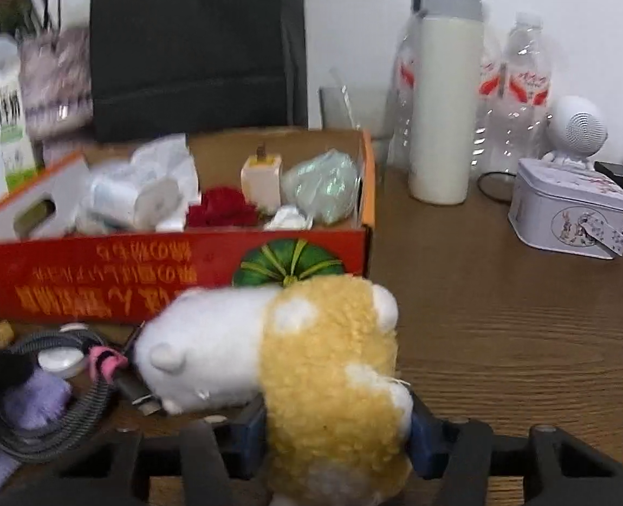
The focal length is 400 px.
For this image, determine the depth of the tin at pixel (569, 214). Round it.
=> 11 inches
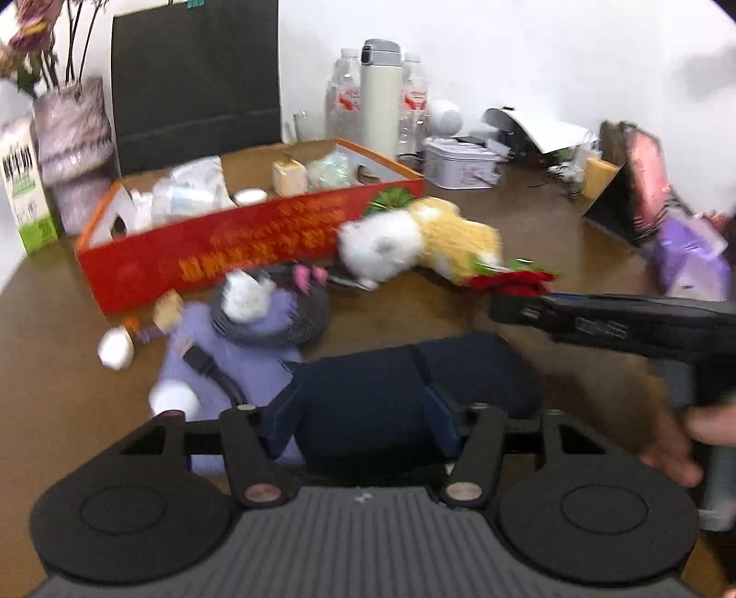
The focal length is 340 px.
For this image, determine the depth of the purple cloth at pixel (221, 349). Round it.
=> 8 inches
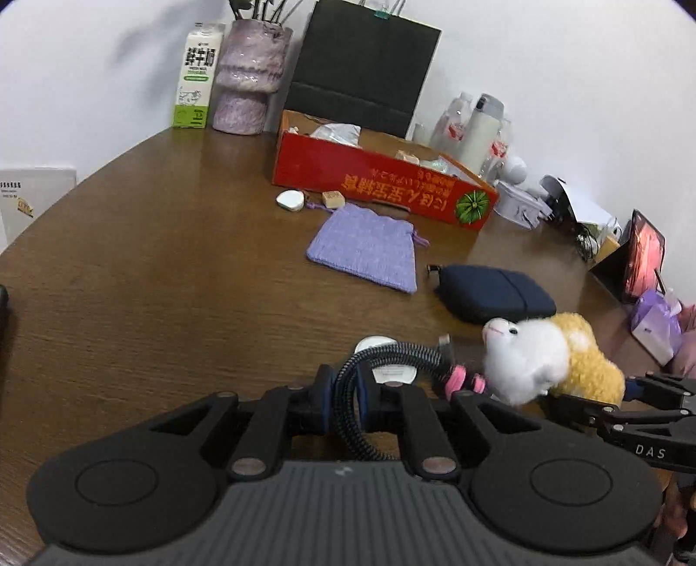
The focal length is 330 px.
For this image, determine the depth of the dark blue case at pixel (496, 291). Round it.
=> 11 inches
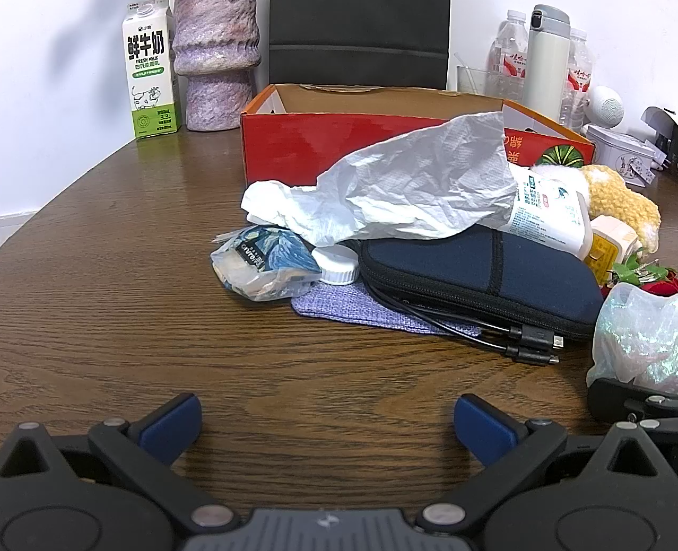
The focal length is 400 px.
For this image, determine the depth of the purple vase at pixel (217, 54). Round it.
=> 18 inches
